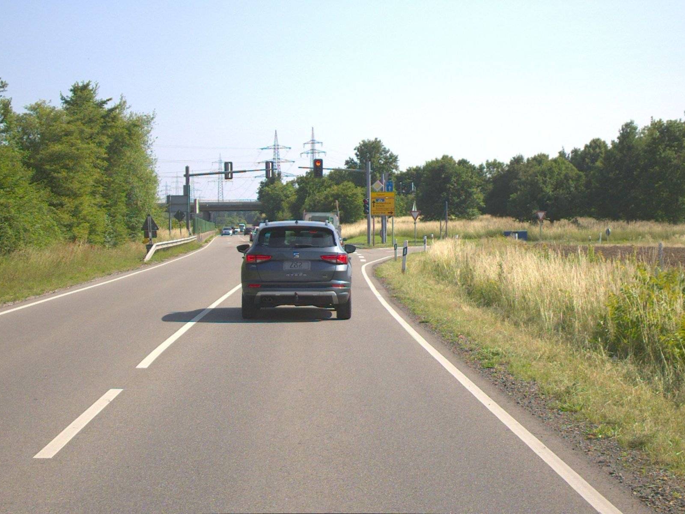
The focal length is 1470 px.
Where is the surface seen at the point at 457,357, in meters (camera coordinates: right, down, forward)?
(1.33, 1.15, 16.96)

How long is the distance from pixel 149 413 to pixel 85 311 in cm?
1359

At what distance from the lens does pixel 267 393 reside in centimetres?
1305

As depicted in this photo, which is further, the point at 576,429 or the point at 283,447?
the point at 576,429

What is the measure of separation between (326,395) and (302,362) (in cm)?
323

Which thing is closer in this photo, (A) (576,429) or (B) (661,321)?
(A) (576,429)

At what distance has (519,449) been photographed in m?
10.2

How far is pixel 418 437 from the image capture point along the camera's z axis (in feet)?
35.1

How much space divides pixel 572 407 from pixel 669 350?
4613 mm

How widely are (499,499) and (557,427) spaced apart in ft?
9.49

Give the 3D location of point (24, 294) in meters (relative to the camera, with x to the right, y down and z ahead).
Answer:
(-6.49, 0.76, 29.83)

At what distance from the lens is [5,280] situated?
3372cm

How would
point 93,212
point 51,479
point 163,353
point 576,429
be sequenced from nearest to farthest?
point 51,479
point 576,429
point 163,353
point 93,212

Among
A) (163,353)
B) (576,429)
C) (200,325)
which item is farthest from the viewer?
(200,325)

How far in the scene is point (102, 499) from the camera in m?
8.18

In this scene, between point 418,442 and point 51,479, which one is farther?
point 418,442

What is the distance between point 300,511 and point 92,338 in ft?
38.1

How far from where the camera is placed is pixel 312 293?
22.7m

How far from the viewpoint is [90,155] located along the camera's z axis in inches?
2408

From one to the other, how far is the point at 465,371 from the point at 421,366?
61 cm

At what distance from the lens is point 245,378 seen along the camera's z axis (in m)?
14.7

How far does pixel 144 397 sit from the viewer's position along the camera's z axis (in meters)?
12.9

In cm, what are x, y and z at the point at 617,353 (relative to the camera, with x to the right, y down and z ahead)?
(314, 110, 1680)
